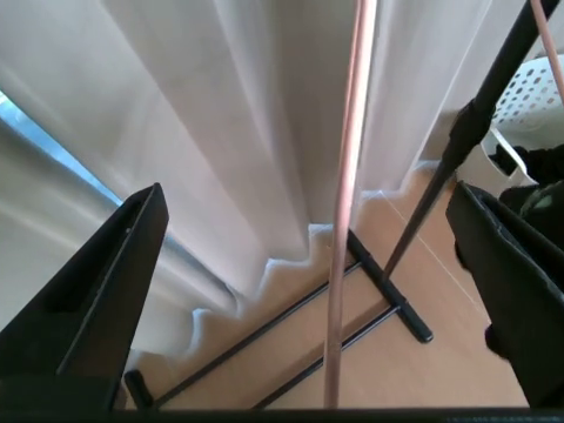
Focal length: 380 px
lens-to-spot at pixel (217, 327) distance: 1139 millimeters
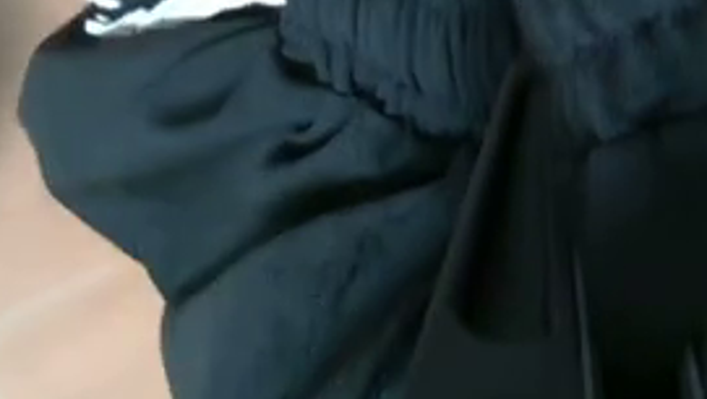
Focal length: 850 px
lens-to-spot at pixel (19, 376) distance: 1257 millimeters
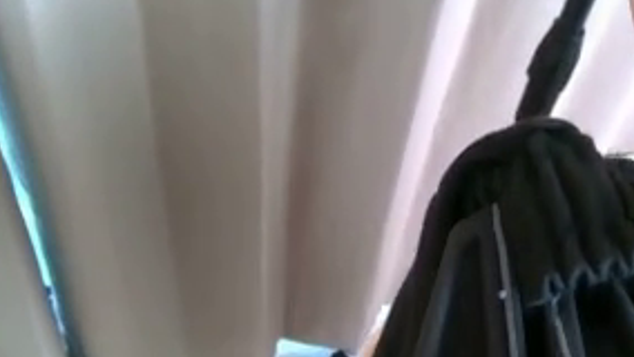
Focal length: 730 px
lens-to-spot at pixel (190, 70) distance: 715 millimeters
